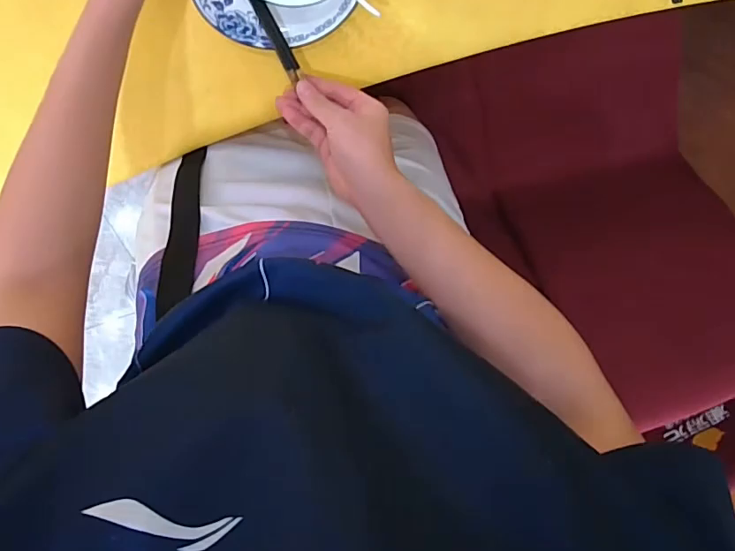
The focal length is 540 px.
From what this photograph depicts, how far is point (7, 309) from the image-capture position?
0.919 feet

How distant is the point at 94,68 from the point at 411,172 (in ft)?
1.350

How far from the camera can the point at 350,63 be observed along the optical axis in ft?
1.704

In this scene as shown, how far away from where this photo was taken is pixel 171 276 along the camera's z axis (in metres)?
0.457

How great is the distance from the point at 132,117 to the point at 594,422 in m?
0.513

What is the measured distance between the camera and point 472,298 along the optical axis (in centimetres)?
41.9

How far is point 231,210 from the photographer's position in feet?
1.668

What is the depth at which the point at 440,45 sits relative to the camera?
20.51 inches

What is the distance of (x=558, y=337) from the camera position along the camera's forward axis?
0.399 metres

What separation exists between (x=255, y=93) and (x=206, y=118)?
0.059 metres

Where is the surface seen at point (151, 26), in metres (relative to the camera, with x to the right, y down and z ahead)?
(-0.204, -0.248, 0.461)

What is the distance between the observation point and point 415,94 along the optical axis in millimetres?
837

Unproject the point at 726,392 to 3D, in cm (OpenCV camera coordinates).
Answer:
(53.2, 16.3, 65.2)

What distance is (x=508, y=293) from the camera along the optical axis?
0.414 m

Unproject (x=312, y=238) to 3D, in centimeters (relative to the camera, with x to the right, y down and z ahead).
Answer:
(-5.0, -3.3, 48.5)

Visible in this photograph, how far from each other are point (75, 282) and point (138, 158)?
0.260 m
